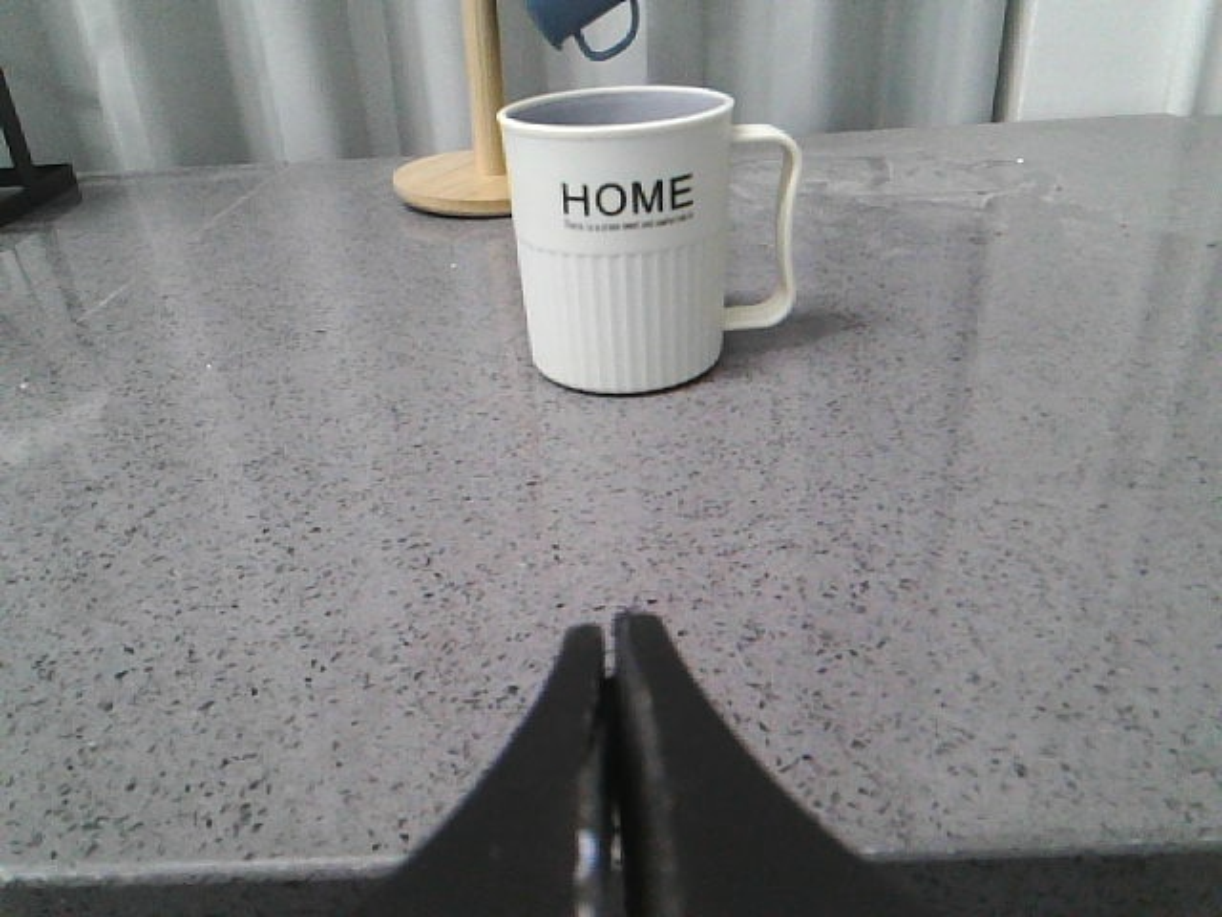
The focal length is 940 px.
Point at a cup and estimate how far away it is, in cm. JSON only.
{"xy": [631, 237], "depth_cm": 31.8}
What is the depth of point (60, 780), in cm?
20.3
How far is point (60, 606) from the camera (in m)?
0.256
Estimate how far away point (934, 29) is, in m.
0.711
